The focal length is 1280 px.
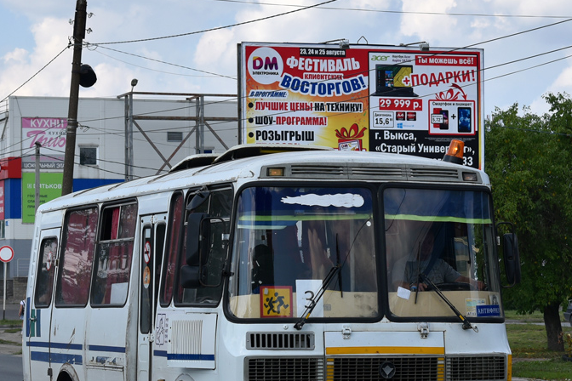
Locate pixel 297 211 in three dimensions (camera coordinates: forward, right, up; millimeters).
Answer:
(9903, 88, -161)

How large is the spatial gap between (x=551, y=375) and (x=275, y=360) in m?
18.0

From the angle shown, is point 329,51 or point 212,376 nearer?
point 212,376

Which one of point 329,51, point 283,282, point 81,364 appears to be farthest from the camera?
point 329,51

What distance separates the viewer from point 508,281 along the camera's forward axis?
32.2 ft

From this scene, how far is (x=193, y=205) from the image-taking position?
35.0ft

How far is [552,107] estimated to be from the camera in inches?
1385

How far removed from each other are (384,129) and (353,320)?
23476mm

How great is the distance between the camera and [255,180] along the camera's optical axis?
389 inches

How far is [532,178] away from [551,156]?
2.84 ft

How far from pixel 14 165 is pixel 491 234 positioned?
71.5 metres

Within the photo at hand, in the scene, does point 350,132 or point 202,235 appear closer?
point 202,235

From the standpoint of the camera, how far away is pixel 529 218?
33.9 m

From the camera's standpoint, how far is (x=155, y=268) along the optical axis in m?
11.2

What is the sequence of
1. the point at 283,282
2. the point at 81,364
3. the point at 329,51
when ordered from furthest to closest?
the point at 329,51 > the point at 81,364 > the point at 283,282

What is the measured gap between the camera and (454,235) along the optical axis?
10.2 m

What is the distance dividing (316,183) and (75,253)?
4148 millimetres

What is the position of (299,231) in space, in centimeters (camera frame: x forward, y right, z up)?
(984, 10, -32)

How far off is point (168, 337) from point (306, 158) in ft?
6.39

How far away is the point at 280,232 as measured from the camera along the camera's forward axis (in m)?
9.82

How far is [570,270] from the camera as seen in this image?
113 feet

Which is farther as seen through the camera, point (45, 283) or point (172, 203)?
point (45, 283)

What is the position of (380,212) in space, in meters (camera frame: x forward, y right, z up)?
(10.04, 0.74, -0.17)
